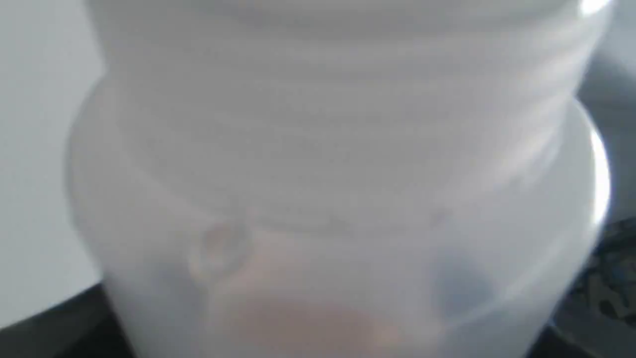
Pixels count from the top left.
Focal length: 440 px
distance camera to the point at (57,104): 33.4 cm
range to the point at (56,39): 35.5 cm
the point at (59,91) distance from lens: 34.0 cm
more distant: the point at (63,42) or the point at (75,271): the point at (63,42)
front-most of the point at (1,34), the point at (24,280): the point at (24,280)
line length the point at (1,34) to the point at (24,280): 17.9 cm
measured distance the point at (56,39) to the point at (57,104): 6.1 cm
